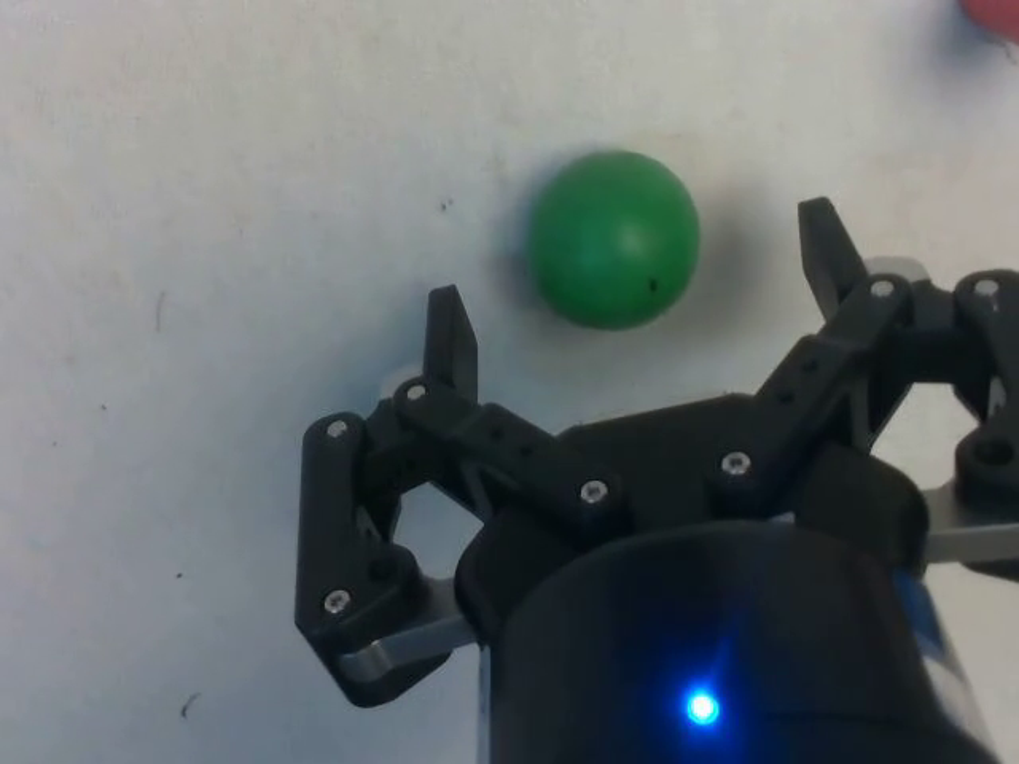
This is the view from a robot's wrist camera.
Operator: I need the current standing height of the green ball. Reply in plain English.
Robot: In this pose, the height of the green ball is 4.1 cm.
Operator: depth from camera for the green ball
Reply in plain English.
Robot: Relative to the camera, the green ball sits at a depth of 22.2 cm.
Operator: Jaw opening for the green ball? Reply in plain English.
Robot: To grasp the green ball, the gripper must open about 4.0 cm.
